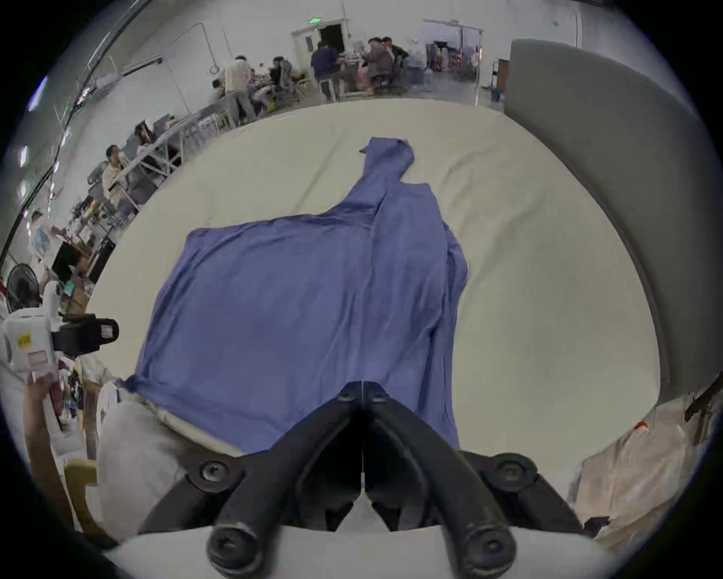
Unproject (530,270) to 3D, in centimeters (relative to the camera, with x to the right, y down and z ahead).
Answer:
(26.7, -3.0, 27.1)

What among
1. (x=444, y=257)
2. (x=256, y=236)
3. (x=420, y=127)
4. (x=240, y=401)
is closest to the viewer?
(x=240, y=401)

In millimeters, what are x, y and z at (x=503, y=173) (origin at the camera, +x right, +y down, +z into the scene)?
(353, -289, 404)

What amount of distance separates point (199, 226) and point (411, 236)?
0.51 m

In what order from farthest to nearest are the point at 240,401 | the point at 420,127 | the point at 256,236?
1. the point at 420,127
2. the point at 256,236
3. the point at 240,401

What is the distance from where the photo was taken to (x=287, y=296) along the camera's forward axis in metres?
0.29

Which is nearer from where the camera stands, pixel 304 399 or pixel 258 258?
pixel 304 399

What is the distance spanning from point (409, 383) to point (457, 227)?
25.5 centimetres

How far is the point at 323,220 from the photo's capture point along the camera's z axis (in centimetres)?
36.0

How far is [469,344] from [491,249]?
163 millimetres

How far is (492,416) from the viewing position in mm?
190

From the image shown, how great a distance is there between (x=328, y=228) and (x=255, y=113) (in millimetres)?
4491

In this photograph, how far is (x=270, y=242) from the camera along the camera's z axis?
13.87 inches

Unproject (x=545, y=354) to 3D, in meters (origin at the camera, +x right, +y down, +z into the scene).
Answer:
(0.249, 0.087, 0.210)

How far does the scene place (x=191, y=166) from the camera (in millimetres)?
764

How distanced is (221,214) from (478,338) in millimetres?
578

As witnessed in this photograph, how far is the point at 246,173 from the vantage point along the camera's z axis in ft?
1.72

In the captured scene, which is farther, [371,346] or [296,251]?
[296,251]

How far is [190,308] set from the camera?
0.989 ft

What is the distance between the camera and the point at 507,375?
0.21 meters

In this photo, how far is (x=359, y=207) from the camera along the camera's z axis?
364 mm

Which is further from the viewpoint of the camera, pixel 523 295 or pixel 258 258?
pixel 258 258

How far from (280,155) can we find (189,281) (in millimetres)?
459
